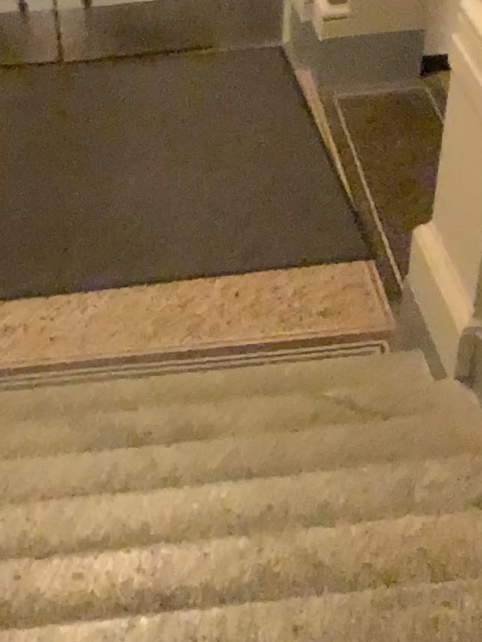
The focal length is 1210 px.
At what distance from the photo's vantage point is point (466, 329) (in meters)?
4.20

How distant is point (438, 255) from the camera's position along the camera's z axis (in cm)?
438

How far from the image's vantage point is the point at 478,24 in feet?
12.0

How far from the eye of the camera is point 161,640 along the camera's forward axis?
2.65m

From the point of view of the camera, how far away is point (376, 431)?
149 inches

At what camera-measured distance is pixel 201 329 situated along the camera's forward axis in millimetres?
4856

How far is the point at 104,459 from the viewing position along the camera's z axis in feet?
12.2

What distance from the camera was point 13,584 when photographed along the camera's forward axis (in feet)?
9.71

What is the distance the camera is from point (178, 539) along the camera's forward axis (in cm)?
317
